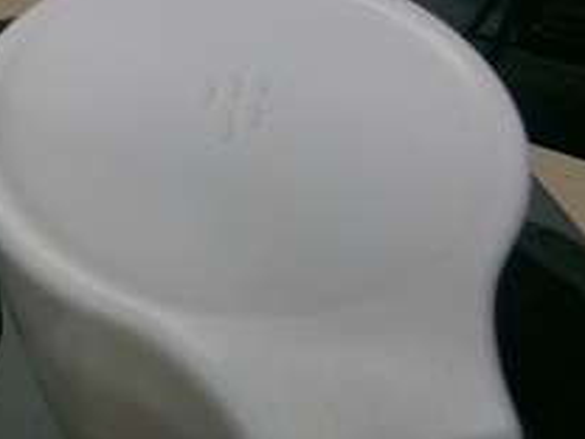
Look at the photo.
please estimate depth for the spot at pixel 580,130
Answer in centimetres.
167.3 cm
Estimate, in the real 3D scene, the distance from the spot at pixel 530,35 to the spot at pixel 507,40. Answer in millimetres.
85 mm
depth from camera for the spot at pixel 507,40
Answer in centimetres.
122.4 cm
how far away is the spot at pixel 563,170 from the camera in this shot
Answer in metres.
0.501 m
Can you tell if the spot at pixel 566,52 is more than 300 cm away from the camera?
No
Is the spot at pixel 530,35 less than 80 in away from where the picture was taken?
Yes
